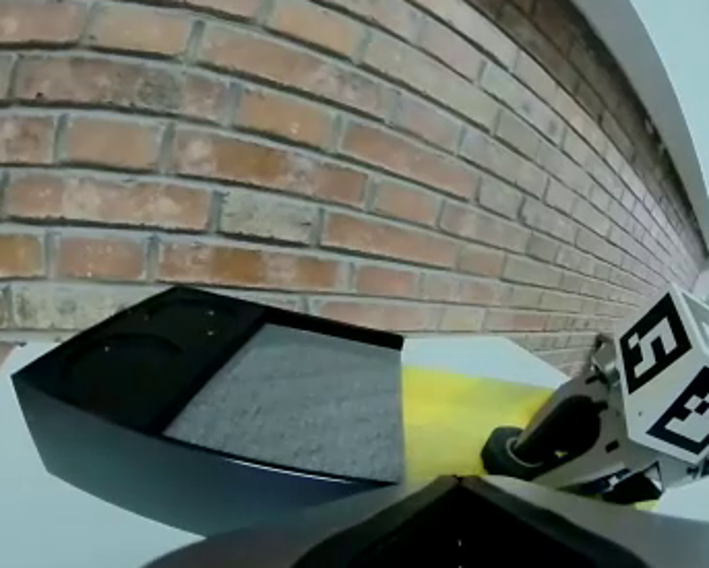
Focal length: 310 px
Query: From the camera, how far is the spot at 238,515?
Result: approximately 5.9 inches
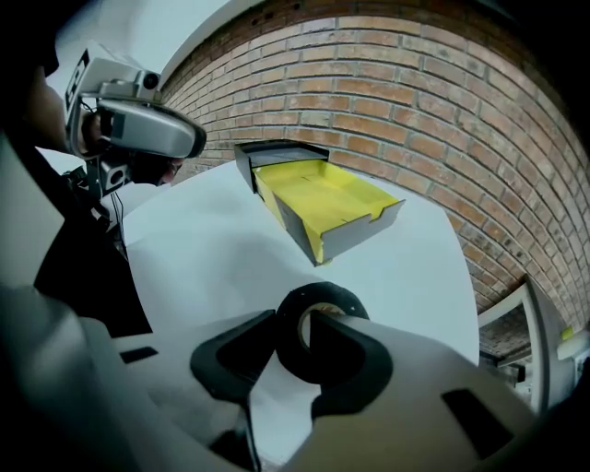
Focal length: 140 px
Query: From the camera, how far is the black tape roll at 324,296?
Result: approximately 4.2 inches
